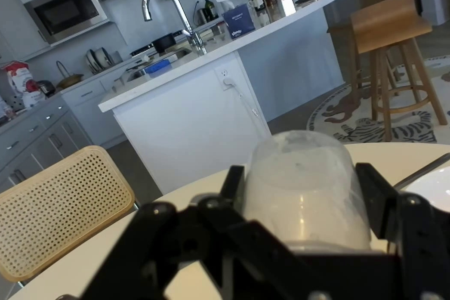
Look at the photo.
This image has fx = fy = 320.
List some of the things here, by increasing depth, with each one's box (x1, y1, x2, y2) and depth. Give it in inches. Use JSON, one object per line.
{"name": "blue tissue box", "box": [222, 4, 255, 39], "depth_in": 64.2}
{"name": "black pot", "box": [152, 33, 176, 53], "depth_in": 117.6}
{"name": "red and white bag", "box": [3, 61, 46, 108], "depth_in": 130.3}

